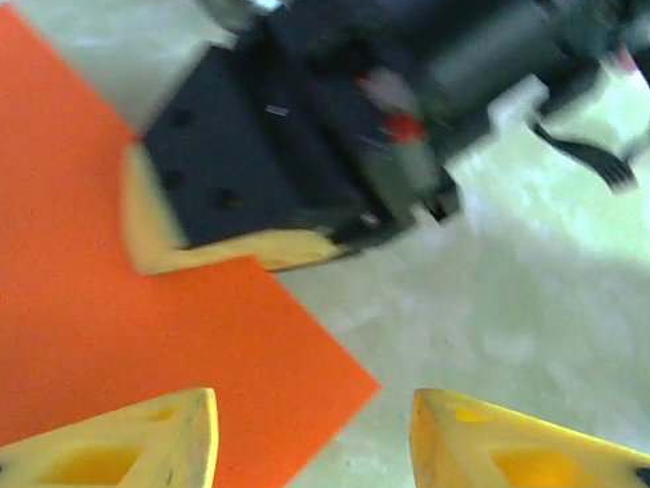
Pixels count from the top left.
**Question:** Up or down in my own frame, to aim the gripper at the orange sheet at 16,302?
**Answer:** down

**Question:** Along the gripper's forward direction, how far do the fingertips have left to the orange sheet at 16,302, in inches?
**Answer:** approximately 2.6 inches

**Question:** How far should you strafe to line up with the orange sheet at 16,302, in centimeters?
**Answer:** 10.0 centimeters to the left

